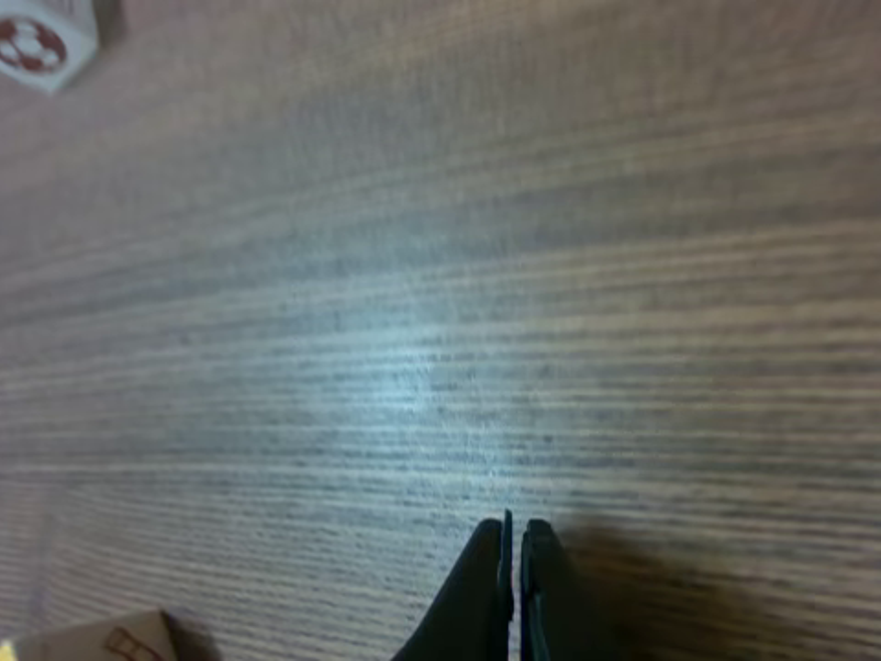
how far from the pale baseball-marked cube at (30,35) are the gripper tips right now about 9.4in
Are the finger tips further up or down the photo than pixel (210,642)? up
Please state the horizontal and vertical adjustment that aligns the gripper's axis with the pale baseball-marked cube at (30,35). 6.6in left; 3.1in up
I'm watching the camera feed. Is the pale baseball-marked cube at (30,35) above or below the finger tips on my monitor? above
